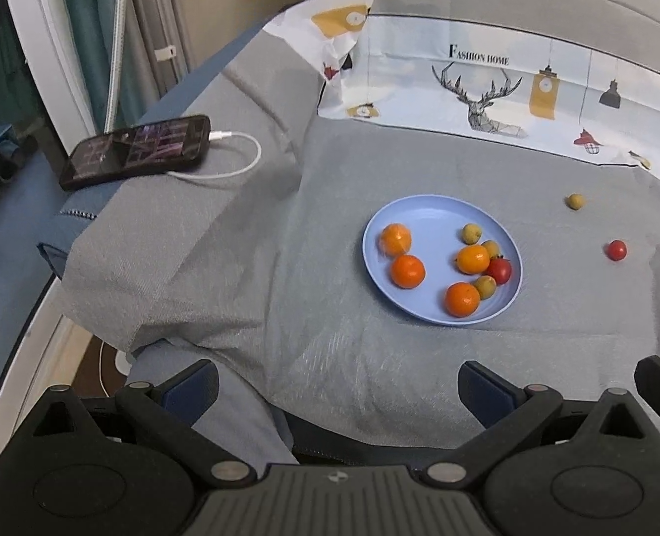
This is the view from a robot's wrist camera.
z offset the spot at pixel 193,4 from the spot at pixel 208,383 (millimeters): 666
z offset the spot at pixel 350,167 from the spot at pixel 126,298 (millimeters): 308
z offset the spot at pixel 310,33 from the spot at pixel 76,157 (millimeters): 246
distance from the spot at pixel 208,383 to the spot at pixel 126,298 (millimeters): 161
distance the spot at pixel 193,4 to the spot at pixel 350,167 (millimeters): 765
